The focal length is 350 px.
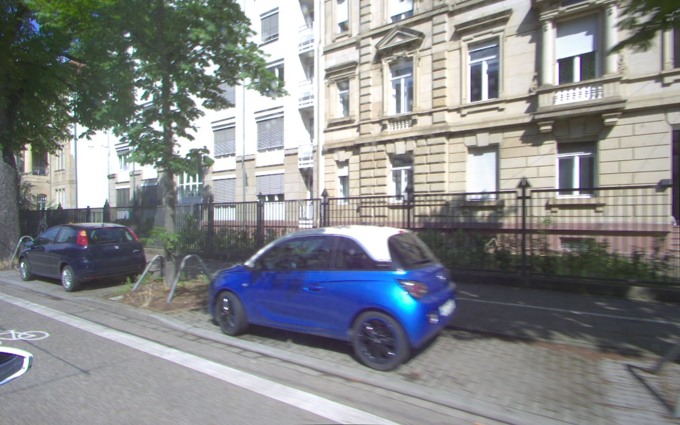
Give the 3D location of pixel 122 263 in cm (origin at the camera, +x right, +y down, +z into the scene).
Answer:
(-529, 103, 842)

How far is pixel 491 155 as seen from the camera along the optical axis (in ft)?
43.4

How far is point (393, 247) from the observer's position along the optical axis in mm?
3953

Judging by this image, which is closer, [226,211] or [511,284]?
[511,284]

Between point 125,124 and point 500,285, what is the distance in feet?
26.4

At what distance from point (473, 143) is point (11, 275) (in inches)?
615

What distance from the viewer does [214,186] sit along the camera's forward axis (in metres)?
21.7

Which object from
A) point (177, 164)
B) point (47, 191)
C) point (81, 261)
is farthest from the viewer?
point (47, 191)

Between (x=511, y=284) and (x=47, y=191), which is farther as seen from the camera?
(x=47, y=191)

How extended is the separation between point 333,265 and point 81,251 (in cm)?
683

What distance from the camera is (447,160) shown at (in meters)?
13.8

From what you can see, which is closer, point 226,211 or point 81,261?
point 81,261

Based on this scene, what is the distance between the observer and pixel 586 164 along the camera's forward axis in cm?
1606

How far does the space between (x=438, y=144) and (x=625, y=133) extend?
19.3 ft

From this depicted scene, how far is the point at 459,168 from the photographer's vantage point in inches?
537

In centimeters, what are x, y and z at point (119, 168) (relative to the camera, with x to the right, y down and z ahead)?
(-1792, -392, 2820)

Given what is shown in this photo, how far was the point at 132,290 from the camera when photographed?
7171 mm

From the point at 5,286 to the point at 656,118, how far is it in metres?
18.4

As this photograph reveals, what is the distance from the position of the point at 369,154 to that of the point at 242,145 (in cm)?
849

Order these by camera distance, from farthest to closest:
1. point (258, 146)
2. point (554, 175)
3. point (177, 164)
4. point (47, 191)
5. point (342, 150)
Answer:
point (47, 191) > point (258, 146) > point (342, 150) > point (554, 175) > point (177, 164)

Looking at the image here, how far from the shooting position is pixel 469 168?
13.7 m

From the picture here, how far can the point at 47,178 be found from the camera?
114ft

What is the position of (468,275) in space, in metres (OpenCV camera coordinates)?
(2.84, 1.19, 7.72)
